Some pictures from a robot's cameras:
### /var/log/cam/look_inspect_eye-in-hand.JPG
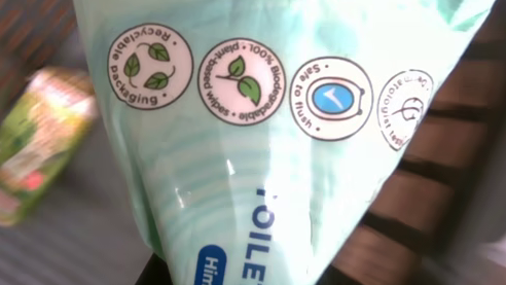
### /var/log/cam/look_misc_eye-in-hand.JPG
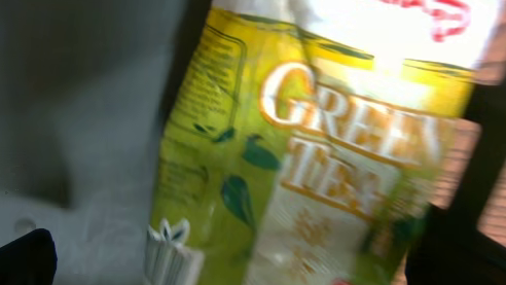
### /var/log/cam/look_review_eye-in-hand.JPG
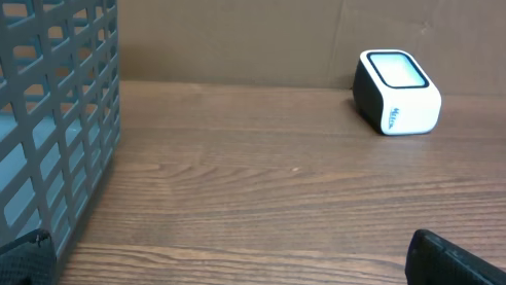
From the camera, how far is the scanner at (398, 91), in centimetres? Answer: 47.4 centimeters.
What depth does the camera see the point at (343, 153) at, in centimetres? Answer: 45.0 centimeters.
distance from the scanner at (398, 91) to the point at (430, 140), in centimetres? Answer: 8.6 centimeters.
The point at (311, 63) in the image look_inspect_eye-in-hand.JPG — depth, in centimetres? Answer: 8.2 centimeters.
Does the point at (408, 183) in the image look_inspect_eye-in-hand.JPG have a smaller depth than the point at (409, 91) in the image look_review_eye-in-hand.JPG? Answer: Yes.
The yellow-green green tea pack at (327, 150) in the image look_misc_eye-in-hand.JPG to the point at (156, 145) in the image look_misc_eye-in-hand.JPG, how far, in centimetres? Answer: 5.5 centimeters.
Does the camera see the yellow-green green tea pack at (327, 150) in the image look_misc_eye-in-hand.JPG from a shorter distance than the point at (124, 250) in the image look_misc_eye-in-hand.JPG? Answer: Yes.
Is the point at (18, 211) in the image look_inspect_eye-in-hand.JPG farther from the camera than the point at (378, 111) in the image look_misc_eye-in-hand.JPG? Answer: Yes.
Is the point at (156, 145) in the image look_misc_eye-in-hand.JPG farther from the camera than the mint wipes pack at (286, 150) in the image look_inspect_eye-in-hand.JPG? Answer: Yes.
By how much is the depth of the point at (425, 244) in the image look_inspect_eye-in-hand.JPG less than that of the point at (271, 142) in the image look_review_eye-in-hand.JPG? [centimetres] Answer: 30.2 centimeters.
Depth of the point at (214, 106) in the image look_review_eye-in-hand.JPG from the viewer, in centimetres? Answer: 53.9 centimeters.
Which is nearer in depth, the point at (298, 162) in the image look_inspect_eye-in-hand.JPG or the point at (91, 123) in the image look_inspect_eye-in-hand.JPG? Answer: The point at (298, 162) in the image look_inspect_eye-in-hand.JPG.
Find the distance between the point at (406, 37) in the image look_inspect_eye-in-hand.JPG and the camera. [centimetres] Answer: 9.3 centimeters.
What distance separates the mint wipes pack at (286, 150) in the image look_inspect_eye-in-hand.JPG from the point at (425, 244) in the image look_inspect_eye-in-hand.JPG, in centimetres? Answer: 11.5 centimeters.
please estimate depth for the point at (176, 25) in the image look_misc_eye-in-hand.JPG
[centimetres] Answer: 9.7 centimeters.
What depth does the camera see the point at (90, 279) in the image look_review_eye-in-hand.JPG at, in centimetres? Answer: 26.3 centimeters.
